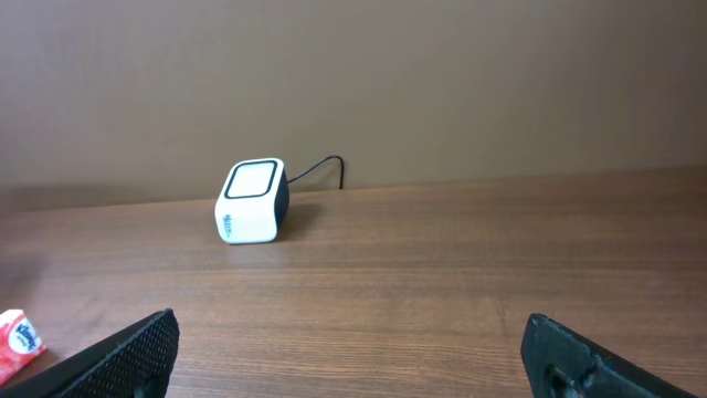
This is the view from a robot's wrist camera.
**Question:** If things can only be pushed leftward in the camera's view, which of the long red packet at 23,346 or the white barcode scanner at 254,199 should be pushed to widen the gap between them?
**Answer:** the long red packet

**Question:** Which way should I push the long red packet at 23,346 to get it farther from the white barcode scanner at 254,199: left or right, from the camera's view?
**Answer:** left

